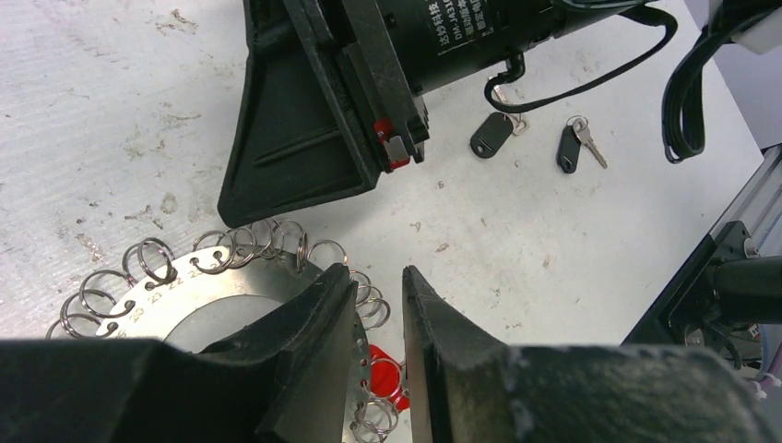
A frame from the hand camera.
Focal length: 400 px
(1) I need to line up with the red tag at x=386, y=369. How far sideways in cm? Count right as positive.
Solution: 0.4
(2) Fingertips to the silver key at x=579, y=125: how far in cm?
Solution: 29.9
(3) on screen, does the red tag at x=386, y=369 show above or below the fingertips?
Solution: below
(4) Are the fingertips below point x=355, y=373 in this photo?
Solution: no
